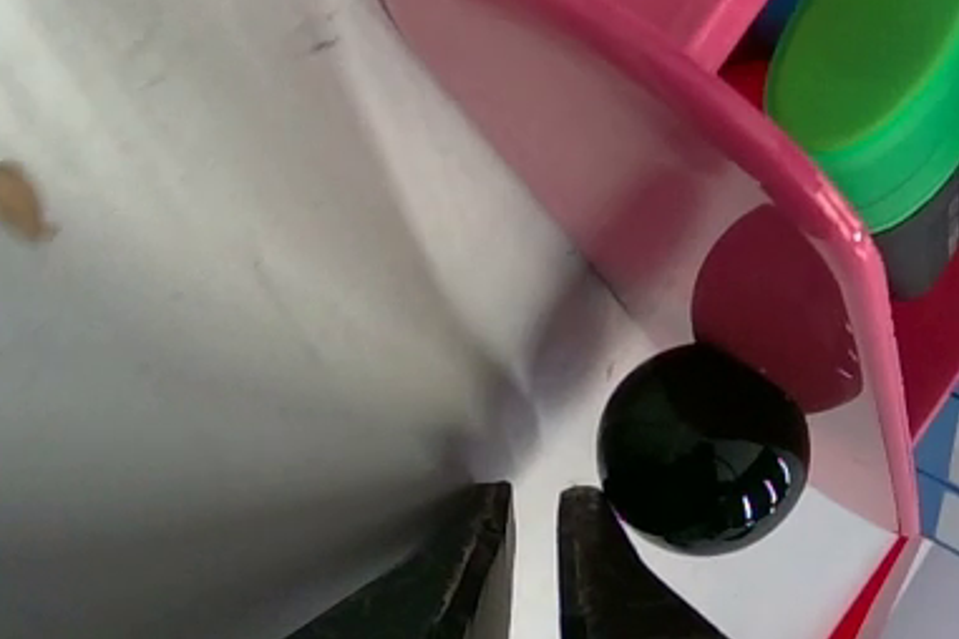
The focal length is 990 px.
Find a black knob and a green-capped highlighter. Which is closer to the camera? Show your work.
Black knob: at (701, 438), depth ≈ 13.2 cm
Green-capped highlighter: at (879, 66), depth ≈ 11.0 cm
Compare the depths: 11.0 < 13.2
Closer: green-capped highlighter
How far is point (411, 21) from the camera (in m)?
0.088
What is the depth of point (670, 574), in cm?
25.3
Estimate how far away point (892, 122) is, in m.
0.110
